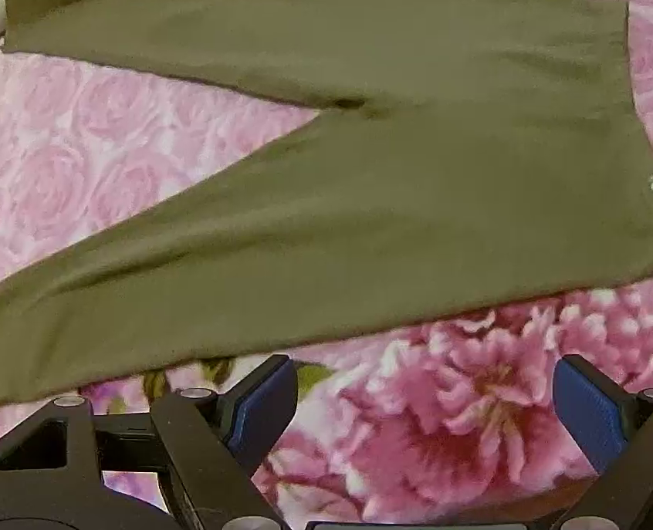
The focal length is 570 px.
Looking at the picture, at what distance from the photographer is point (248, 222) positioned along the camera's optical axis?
49.1cm

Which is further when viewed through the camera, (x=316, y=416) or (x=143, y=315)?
(x=143, y=315)

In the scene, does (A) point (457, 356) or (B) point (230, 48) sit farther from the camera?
(B) point (230, 48)

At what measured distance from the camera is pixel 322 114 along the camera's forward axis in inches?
20.80

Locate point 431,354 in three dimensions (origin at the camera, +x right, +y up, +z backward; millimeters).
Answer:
(76, -66, -418)

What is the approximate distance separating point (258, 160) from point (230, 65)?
140 mm

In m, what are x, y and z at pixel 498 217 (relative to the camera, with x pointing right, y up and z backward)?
(0.133, 0.036, -0.433)

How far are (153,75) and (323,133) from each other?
0.248 metres

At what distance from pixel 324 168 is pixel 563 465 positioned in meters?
0.310

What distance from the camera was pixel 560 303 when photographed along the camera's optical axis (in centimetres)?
40.7

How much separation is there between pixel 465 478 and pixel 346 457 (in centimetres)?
8.6

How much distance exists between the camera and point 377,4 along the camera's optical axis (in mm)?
582

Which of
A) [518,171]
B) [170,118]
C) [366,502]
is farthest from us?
[170,118]

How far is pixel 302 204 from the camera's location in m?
0.485

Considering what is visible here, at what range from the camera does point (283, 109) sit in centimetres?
55.3

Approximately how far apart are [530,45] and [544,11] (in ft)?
0.193

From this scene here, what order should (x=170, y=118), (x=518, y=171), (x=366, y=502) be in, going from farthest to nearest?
(x=170, y=118) → (x=518, y=171) → (x=366, y=502)

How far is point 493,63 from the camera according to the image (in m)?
0.509

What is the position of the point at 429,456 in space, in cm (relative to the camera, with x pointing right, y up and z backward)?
(6.9, -13.5, -38.7)

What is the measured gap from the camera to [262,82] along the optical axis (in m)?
0.561

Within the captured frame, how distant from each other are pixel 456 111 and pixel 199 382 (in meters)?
0.319

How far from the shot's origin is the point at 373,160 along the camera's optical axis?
48.8 cm

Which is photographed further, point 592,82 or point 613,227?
point 592,82
